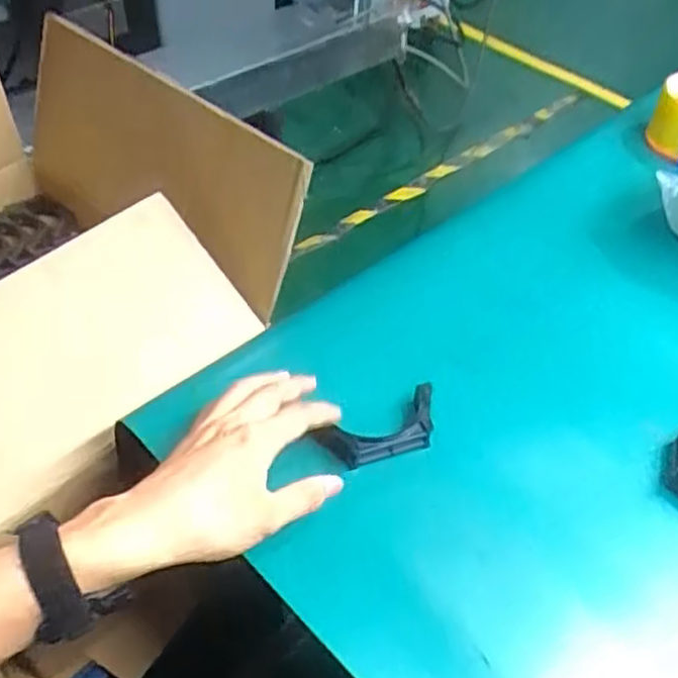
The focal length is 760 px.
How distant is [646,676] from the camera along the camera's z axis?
457mm

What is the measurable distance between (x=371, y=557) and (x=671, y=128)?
58.8 cm

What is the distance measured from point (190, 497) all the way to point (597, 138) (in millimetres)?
622

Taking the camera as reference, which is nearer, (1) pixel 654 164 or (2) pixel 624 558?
(2) pixel 624 558

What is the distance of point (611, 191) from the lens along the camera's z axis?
31.04 inches

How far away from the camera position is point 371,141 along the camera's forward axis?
6.433 ft

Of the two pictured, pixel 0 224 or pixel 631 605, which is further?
pixel 0 224

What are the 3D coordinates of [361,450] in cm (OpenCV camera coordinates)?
(1.5, 7.6, 51.9)

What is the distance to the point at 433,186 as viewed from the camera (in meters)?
1.997

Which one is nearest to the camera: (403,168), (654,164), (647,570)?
(647,570)

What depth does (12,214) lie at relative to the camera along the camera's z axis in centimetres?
82.6

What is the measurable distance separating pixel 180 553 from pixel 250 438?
0.076 m

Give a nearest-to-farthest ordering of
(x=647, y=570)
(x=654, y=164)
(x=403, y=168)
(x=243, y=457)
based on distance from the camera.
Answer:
(x=243, y=457)
(x=647, y=570)
(x=654, y=164)
(x=403, y=168)

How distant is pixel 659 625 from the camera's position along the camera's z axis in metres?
0.476

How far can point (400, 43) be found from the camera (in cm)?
167.1

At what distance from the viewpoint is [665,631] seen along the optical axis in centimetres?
47.4

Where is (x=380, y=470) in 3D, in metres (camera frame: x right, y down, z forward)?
(0.028, 0.089, 0.519)

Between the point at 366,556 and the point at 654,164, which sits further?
the point at 654,164

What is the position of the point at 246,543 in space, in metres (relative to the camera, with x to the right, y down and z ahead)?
(-0.053, 0.117, 0.434)

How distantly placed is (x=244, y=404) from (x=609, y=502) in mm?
258

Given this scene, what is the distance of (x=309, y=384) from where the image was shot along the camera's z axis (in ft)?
1.758

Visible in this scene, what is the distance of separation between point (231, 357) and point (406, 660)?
260 mm
